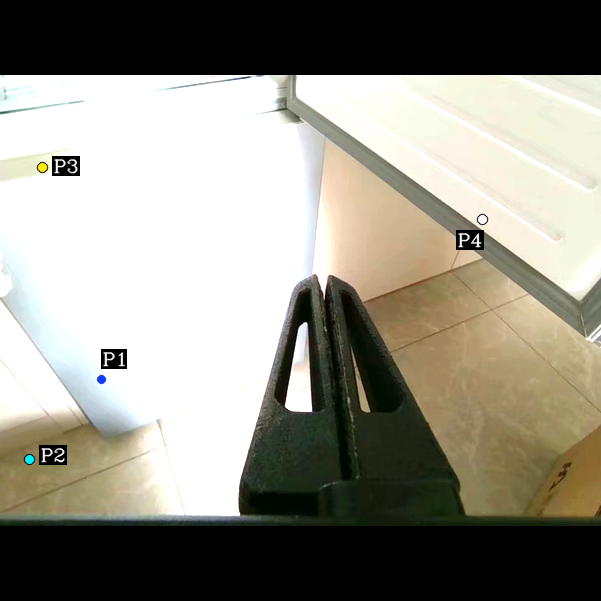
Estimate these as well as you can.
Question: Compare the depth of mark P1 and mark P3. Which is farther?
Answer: mark P1

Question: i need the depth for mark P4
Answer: 445 mm

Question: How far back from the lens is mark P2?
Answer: 1031 mm

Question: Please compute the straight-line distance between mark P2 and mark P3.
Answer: 836 mm

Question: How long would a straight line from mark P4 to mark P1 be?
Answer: 834 mm

